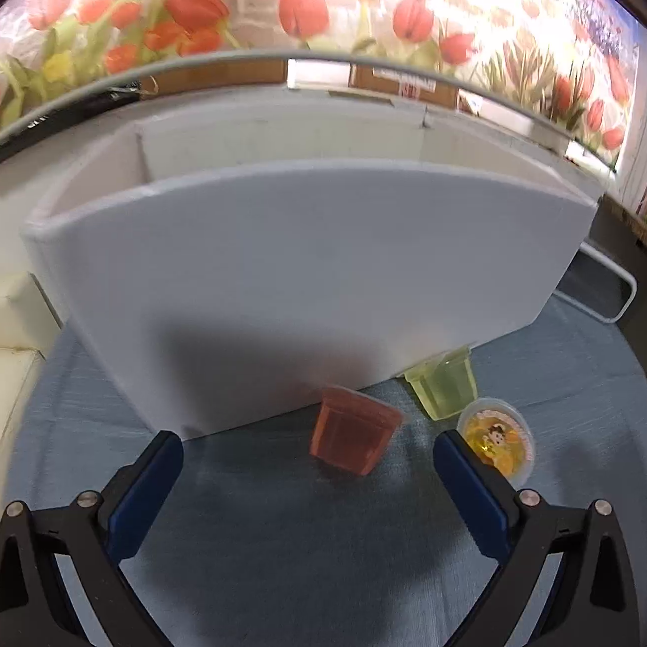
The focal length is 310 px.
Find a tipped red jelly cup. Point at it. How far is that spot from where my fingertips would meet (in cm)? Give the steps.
Where the fingertips would meet: at (310, 424), depth ≈ 13.1 cm
Tipped red jelly cup: at (351, 433), depth ≈ 12.0 cm
Ahead = object depth - fingertip depth = 12.0 - 13.1 = -1.1 cm
Right of the fingertips ≈ 1.7 cm
Down from the fingertips ≈ 0.1 cm
Straight-line distance = √(ahead² + right² + down²) = √((-1.1)² + 1.7² + 0.1²) = 2.0 cm
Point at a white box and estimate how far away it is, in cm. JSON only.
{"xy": [316, 279], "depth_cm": 9.0}
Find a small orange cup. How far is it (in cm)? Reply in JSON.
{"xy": [498, 438], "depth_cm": 11.6}
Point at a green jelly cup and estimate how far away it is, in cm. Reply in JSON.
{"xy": [443, 388], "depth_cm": 13.9}
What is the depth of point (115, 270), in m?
0.062
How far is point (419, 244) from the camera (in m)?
0.093
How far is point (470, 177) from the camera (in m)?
0.077
